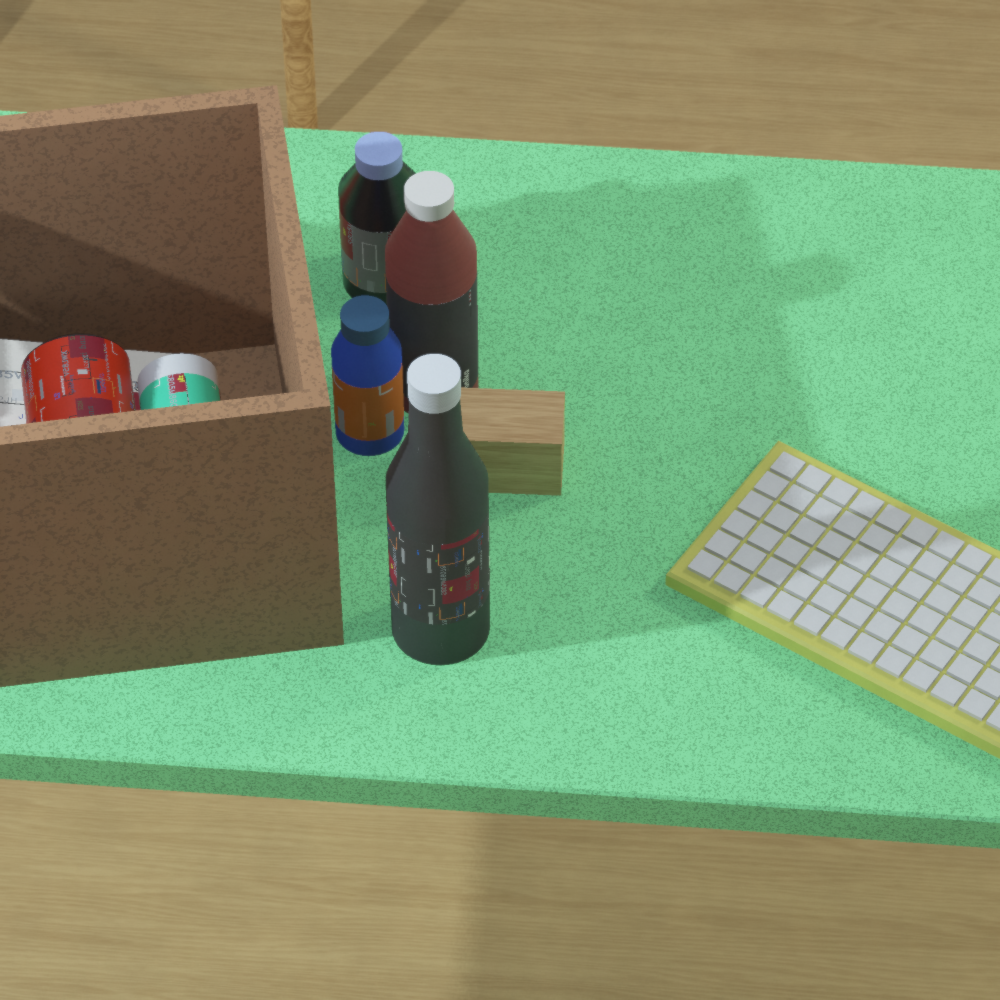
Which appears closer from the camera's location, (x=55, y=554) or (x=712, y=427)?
(x=55, y=554)

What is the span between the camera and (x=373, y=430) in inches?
99.55

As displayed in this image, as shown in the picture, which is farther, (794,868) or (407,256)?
(794,868)

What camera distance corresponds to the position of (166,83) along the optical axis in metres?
3.901

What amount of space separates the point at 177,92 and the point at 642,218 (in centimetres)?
129.7

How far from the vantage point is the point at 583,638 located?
96.61 inches

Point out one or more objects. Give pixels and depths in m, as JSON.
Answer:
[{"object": "block", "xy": [517, 437], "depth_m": 2.491}]

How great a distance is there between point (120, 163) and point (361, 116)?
142.5 cm

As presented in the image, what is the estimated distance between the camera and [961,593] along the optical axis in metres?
2.455

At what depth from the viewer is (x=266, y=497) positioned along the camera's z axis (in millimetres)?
2335

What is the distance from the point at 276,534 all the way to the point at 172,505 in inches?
2.73

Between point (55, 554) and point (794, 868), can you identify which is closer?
point (55, 554)

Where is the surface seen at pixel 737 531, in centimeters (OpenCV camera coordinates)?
(14.6, 1.9, 248.5)

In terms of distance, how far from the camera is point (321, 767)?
2.393 metres

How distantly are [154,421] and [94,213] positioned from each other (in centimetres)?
25.6

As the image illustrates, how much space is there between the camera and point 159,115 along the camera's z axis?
243.3 centimetres

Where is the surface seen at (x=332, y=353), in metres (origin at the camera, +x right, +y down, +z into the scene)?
(-0.103, -0.090, 2.499)

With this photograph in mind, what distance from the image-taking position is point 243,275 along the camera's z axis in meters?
2.551
